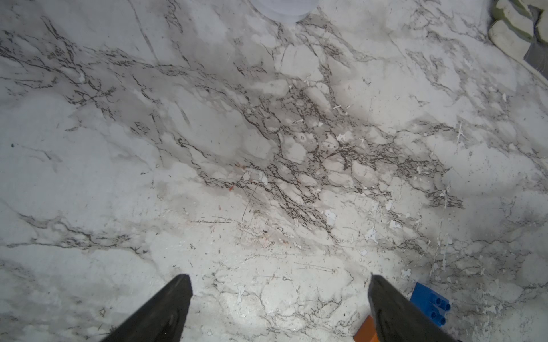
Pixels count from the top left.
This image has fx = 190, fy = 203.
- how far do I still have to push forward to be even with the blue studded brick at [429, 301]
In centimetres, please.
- Approx. 7.3 centimetres.
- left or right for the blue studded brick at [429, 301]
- Right.
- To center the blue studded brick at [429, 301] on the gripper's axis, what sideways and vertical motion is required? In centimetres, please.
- Right 17.7 centimetres and down 13.6 centimetres.
